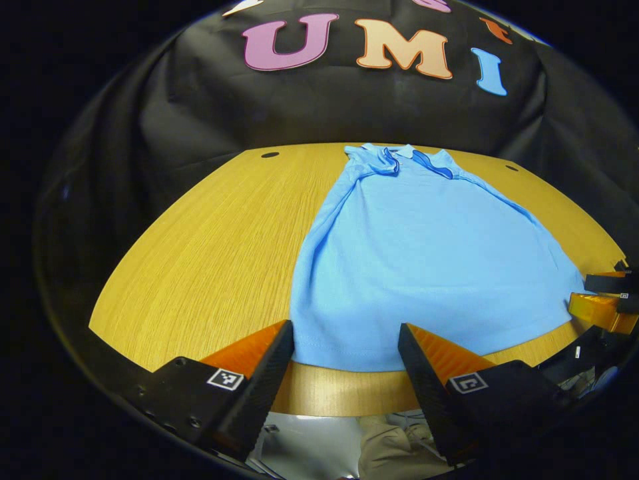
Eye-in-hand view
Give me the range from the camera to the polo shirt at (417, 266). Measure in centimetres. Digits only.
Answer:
18.2
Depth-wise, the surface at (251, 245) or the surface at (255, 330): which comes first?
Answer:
surface at (255, 330)
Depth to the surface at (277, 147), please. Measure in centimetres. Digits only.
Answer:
63.9
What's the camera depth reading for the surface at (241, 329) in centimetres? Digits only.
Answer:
15.1
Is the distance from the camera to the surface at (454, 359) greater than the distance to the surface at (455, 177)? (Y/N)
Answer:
N.
